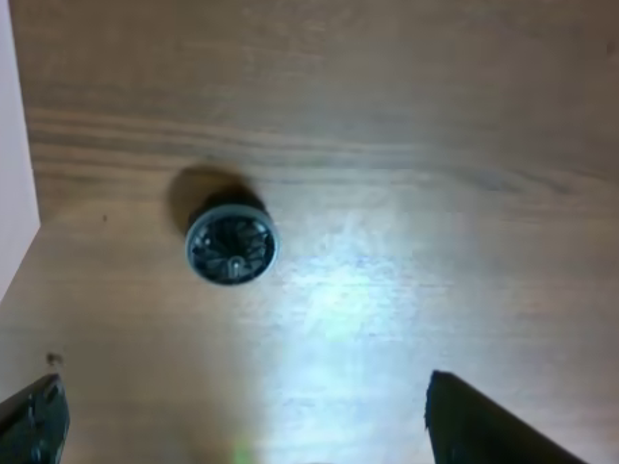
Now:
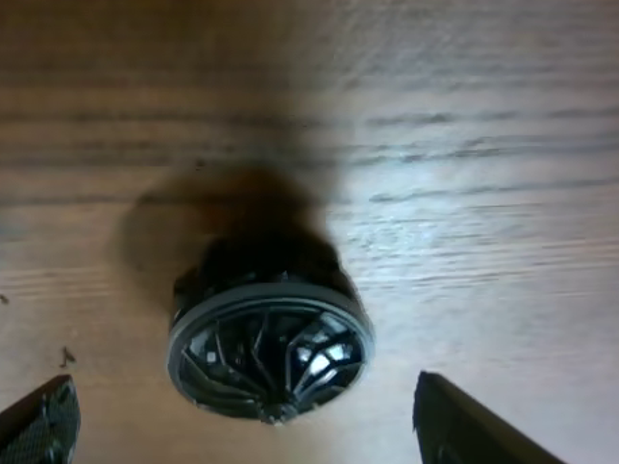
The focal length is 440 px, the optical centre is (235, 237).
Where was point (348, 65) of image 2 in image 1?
[271, 124]
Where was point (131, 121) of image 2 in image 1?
[187, 136]
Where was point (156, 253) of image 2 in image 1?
[184, 198]
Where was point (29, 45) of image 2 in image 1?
[157, 103]
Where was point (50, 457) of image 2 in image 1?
on the gripper
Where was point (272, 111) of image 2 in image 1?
[242, 138]
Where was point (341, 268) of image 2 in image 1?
[266, 210]
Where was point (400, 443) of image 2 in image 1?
[301, 346]
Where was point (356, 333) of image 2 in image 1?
[270, 231]
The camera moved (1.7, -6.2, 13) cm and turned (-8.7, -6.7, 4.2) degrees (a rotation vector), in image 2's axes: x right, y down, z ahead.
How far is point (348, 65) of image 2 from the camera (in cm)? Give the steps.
Same point in image 1: (271, 124)
Lens distortion: small
Without the rotation = (271, 124) rotated by (8.7, 6.7, -4.2) degrees = (315, 42)
Shift in x = 315 - 348 = -33 px
Pixels from centre = 315 - 235 = 80 px
Depth = (focal length * move right - pixels from centre * move ahead) / shift = (440 * 1.7 - 80 * 13) / (-33) = (748 - 1040) / (-33) = -292 / (-33) = 8.8 cm
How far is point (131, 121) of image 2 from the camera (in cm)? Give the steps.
Same point in image 1: (187, 136)
Lens distortion: small
Without the rotation = (187, 136) rotated by (8.7, 6.7, -4.2) degrees = (228, 66)
Shift in x = 228 - 131 = 97 px
Pixels from centre = 228 - 235 = -7 px
Depth = (focal length * move right - pixels from centre * move ahead) / shift = (440 * 1.7 - (-7) * 13) / 97 = (748 - (-91)) / 97 = 839 / 97 = 8.6 cm
